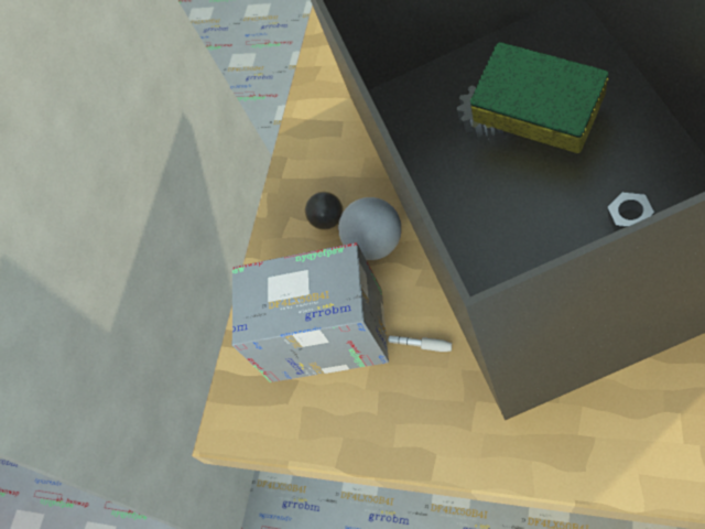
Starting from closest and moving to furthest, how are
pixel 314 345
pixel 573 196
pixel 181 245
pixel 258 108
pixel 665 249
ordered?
1. pixel 665 249
2. pixel 314 345
3. pixel 573 196
4. pixel 181 245
5. pixel 258 108

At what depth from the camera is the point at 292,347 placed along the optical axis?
0.654 meters

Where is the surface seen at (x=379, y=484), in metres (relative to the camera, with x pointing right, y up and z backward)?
(0.022, -0.181, -0.667)

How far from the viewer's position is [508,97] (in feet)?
2.368

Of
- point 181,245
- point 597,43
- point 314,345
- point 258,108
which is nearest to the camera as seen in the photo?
point 314,345

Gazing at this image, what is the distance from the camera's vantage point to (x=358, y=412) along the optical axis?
68.3 centimetres

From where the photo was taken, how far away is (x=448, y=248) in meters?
0.729

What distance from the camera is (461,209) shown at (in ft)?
2.443

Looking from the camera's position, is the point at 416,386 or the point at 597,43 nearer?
the point at 416,386

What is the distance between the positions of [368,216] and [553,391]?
21.3 cm

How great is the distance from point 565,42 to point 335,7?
23.5cm

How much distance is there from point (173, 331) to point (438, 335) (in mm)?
568

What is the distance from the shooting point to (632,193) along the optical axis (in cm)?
70.6

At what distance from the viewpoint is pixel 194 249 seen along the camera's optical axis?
1203 mm

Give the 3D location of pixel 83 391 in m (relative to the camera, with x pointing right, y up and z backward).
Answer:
(-0.321, -0.152, -0.966)

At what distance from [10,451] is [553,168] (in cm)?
62.4

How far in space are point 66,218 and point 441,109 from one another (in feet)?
1.453

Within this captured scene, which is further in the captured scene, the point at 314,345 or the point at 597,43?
the point at 597,43

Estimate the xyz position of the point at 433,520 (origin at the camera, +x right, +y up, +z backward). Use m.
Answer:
(0.132, -0.417, -1.320)

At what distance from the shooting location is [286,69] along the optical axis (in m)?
1.872

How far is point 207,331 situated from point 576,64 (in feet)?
2.419

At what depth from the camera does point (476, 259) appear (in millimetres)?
717

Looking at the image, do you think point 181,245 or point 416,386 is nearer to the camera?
point 416,386
